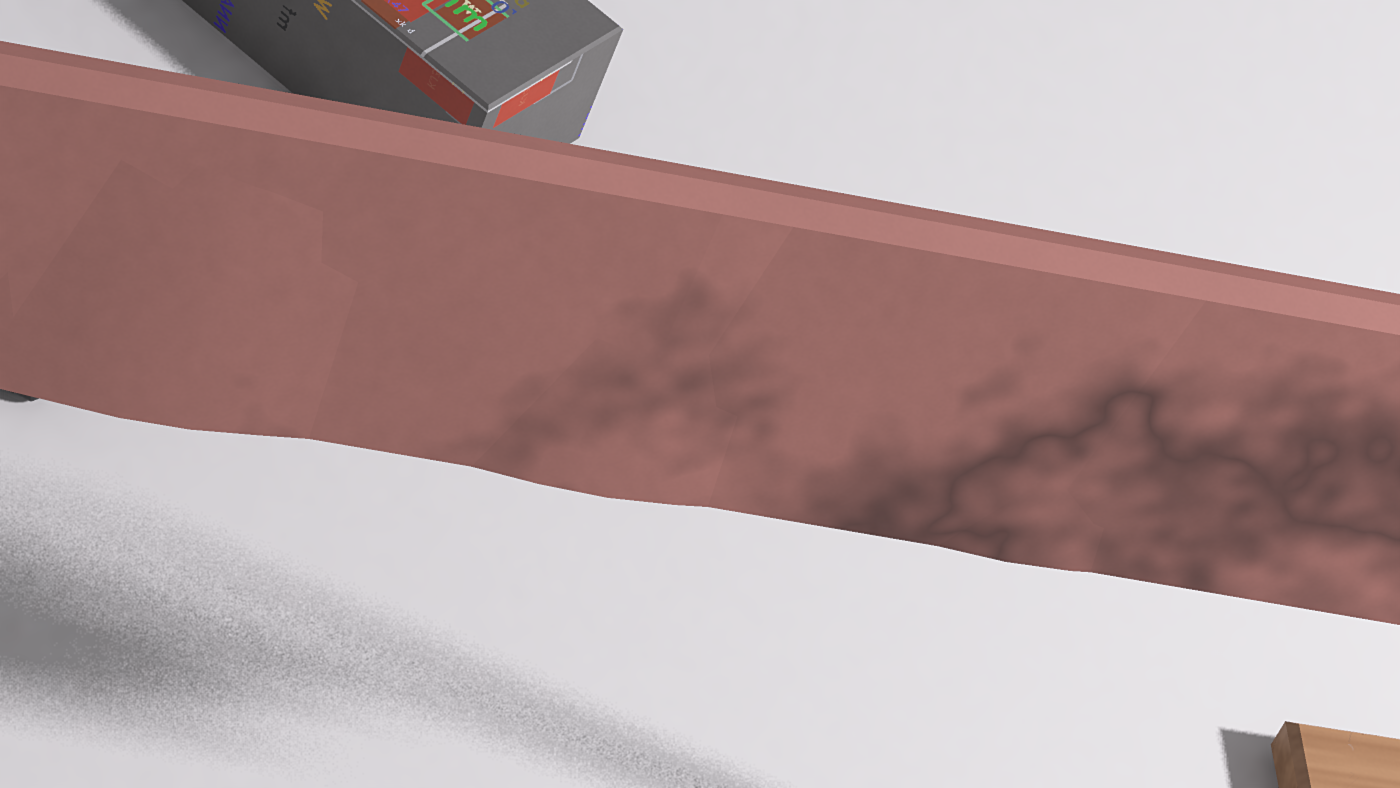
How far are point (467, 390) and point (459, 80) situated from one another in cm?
24.4

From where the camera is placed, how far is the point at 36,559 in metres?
0.993

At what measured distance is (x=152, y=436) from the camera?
102.5 cm

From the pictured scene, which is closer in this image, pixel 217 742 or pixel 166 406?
pixel 166 406

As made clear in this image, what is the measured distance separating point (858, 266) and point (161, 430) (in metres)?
0.245

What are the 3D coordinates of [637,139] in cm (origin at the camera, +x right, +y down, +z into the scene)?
(-1.4, -5.7, 113.3)

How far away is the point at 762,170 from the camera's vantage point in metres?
1.139

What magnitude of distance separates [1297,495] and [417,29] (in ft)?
0.928

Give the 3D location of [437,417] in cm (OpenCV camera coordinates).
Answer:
(-4.4, 0.4, 84.2)

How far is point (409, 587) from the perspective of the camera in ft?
3.341

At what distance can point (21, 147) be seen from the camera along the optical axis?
2.601 feet

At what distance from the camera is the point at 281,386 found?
83.4cm

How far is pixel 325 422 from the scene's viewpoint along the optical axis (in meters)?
0.842

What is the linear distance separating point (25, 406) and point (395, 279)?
22.0 cm

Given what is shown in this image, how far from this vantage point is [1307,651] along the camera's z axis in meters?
1.087

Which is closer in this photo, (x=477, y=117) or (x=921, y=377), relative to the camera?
(x=921, y=377)

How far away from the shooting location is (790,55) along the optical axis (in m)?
1.169

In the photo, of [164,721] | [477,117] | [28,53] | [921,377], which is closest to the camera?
[28,53]

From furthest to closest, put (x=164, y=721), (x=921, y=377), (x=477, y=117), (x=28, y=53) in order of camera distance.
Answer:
(x=477, y=117) → (x=164, y=721) → (x=921, y=377) → (x=28, y=53)

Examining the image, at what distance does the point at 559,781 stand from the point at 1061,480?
0.563 ft

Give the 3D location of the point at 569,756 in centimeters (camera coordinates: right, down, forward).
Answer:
(-2.6, 7.2, 100.1)

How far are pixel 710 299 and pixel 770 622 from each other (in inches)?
8.86

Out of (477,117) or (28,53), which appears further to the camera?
(477,117)
